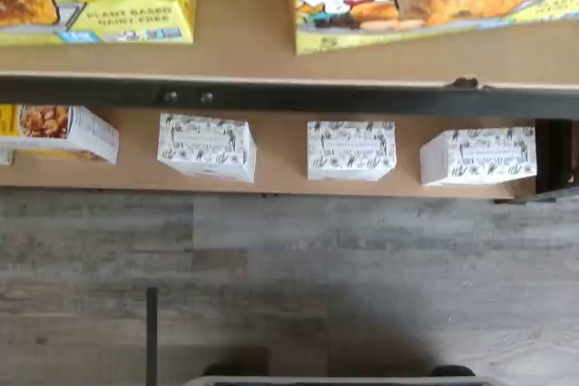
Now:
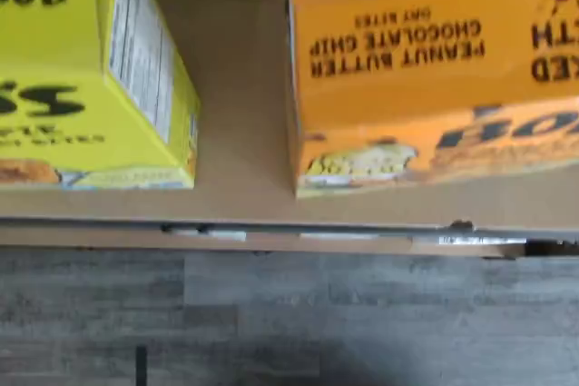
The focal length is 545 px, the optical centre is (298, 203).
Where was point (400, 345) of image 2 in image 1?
[408, 289]
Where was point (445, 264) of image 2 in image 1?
[454, 209]
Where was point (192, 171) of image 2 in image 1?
[191, 21]
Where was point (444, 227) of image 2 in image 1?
[448, 84]
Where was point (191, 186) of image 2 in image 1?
[190, 40]
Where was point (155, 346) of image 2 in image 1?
[165, 288]
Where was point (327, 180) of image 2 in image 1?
[325, 4]
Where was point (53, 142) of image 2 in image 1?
out of view
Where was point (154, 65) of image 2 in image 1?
out of view
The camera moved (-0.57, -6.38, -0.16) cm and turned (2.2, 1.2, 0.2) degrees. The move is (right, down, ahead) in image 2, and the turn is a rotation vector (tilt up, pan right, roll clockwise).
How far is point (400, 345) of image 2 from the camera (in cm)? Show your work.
Same point in image 1: (408, 289)
Lens distortion: small
Corrected for the turn = (408, 289) rotated by (-2.2, -1.2, -0.2) degrees = (397, 310)
Parallax in y = 310 - 345 = -35 px
Pixels from centre = 310 - 203 = 107 px
Depth = (focal length * move down - pixels from centre * move ahead) / parallax = (545 * (-6.38) - 107 * (-0.16)) / (-35) = (-3477.1 - (-17.12)) / (-35) = -3459.98 / (-35) = 98.9 cm
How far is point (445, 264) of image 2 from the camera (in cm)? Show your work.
Same point in image 1: (454, 209)
Lens distortion: small
Corrected for the turn = (454, 209) rotated by (-2.2, -1.2, -0.2) degrees = (442, 229)
Parallax in y = 229 - 264 = -35 px
Pixels from centre = 229 - 203 = 26 px
Depth = (focal length * move down - pixels from centre * move ahead) / parallax = (545 * (-6.38) - 26 * (-0.16)) / (-35) = (-3477.1 - (-4.16)) / (-35) = -3472.94 / (-35) = 99.2 cm
